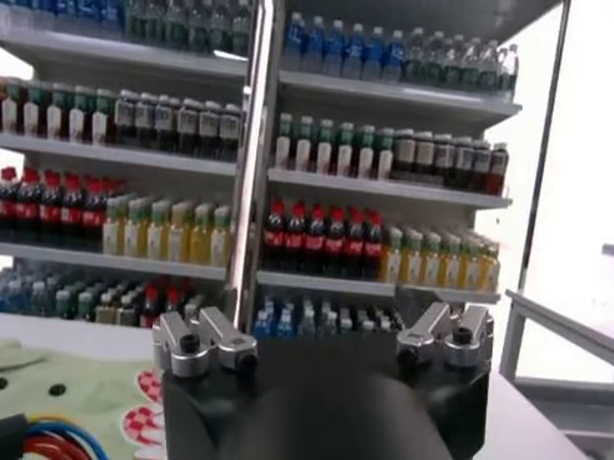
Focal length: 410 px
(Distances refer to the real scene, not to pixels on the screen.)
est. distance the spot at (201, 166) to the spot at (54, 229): 1.8 feet.
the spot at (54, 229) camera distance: 4.6 feet.
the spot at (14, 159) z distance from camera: 5.8 feet.
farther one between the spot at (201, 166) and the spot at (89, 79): The spot at (89, 79).
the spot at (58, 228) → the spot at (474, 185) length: 4.7 feet.
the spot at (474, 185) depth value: 4.8 feet.
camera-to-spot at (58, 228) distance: 4.6 feet.
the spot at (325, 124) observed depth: 4.7 feet.
